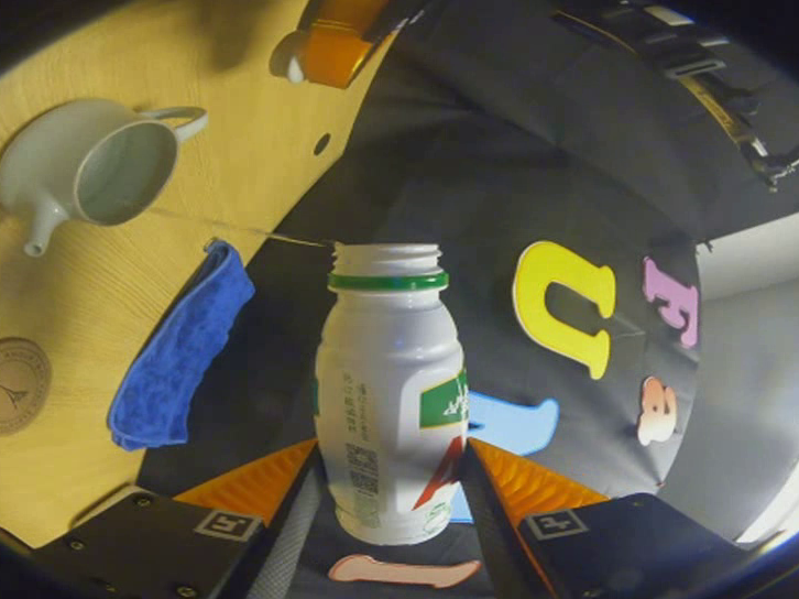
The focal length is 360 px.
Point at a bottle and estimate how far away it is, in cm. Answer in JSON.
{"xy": [391, 372], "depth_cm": 10.5}
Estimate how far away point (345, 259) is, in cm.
10.8
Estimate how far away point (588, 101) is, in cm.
64.6
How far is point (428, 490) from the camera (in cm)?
12.3
